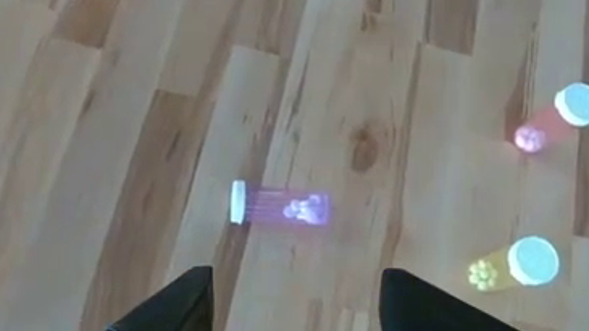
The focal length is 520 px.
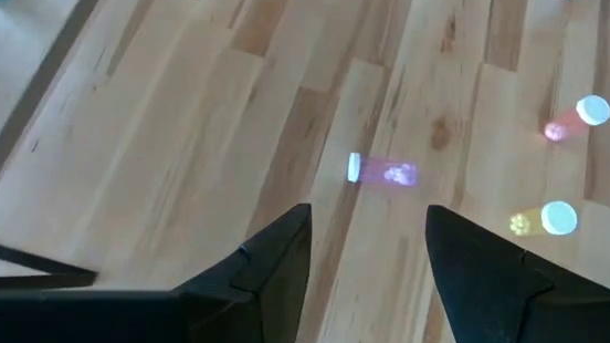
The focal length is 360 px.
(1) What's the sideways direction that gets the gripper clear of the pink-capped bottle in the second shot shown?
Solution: Left
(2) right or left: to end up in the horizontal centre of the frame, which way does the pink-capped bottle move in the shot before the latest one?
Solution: Left
